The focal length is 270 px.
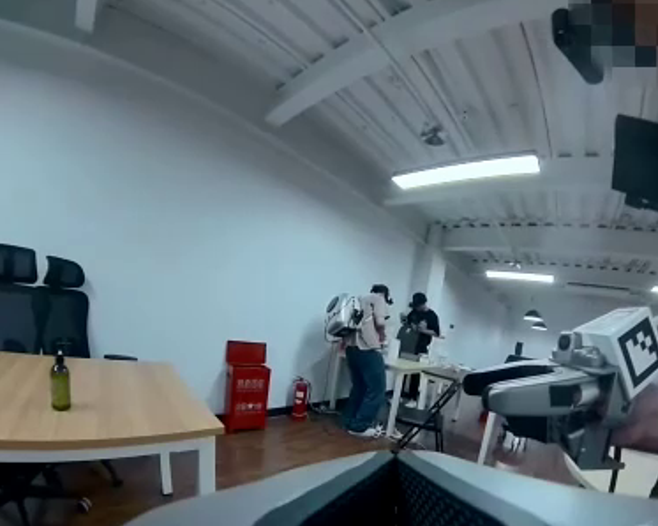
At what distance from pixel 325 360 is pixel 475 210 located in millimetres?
2559

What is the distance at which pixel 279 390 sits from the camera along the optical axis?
2279mm

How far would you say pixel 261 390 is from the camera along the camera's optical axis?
76.75 inches

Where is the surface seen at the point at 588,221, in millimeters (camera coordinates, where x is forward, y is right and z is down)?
(2228, 2916, -676)

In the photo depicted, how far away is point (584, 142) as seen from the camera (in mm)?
1440

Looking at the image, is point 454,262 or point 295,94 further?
point 454,262

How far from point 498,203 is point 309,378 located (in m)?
2.848

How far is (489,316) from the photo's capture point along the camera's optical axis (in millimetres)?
3973

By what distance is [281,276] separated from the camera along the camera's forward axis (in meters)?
2.362

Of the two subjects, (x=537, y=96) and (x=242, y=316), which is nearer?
(x=537, y=96)

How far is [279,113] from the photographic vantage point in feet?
6.896

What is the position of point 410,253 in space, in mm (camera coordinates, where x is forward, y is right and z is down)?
(3471, 1060, -153)

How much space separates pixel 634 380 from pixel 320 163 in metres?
2.671

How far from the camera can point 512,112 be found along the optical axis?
1581 millimetres

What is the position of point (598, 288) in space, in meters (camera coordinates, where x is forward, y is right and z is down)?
(2.877, 4.219, 0.171)

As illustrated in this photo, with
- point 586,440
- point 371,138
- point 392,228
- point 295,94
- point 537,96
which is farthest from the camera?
point 392,228

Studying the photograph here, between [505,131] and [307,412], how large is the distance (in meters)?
2.977

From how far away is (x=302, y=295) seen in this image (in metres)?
2.491

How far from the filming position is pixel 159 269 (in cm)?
176.9

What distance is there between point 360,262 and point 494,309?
2851 mm

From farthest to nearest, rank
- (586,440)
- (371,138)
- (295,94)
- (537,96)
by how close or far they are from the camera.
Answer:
(371,138), (295,94), (537,96), (586,440)

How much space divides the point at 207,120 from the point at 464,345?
4.309m

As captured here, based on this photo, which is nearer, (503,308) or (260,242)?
(260,242)
